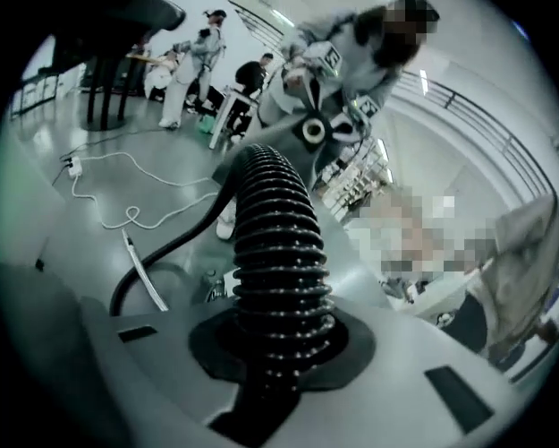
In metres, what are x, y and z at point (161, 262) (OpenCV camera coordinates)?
(-0.554, 0.176, 0.509)

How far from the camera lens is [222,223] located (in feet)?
2.870

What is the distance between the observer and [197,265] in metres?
0.614

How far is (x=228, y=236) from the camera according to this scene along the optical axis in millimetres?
845

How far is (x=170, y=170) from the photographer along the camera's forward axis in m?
0.891

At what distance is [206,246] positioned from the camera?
710 mm

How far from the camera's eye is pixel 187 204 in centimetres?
80.2

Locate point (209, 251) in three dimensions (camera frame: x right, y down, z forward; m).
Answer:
(-0.392, 0.152, 0.708)

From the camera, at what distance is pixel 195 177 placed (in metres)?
1.017

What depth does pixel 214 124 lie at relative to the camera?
180.3 centimetres

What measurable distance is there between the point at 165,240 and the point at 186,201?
0.338m

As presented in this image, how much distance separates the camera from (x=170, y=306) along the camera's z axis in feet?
1.388

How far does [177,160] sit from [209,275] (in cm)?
112.3

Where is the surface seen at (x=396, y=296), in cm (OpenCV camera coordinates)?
(250.1, 155.3, 211.3)

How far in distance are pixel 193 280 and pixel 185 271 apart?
5.5cm

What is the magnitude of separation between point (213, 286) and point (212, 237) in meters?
0.348

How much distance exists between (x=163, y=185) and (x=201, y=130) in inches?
64.86
